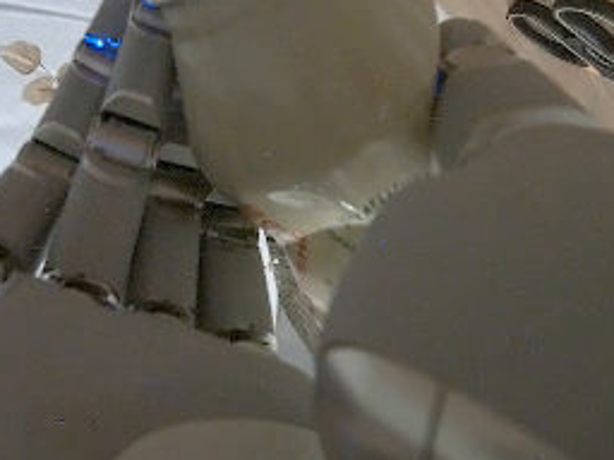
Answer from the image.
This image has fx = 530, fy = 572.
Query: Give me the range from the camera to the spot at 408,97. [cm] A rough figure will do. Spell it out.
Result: Ten centimetres.
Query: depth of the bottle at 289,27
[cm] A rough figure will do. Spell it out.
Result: Ten centimetres.
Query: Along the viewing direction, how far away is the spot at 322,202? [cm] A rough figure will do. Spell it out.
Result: Eleven centimetres.
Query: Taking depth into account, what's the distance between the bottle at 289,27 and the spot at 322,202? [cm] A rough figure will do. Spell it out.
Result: Three centimetres.
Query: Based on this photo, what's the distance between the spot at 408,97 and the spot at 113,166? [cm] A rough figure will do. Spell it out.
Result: Six centimetres.
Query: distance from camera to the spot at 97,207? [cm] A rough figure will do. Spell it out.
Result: Nine centimetres.
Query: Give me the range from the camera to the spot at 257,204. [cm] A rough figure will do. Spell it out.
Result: Eleven centimetres.
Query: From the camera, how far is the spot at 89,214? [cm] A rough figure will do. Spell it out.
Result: Nine centimetres.
